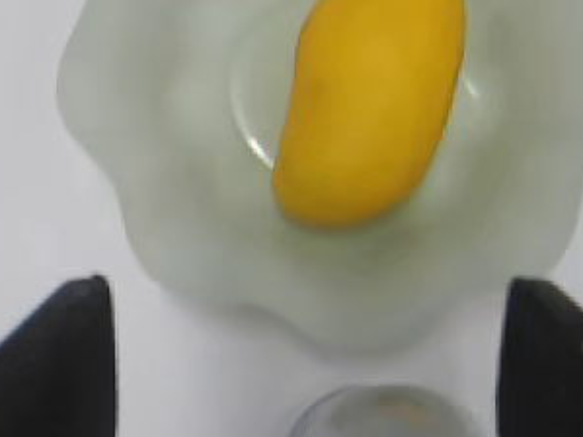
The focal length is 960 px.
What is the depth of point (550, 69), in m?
0.38
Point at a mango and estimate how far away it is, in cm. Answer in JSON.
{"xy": [377, 61], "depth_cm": 35.4}
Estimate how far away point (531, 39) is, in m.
0.39
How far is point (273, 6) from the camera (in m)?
0.42
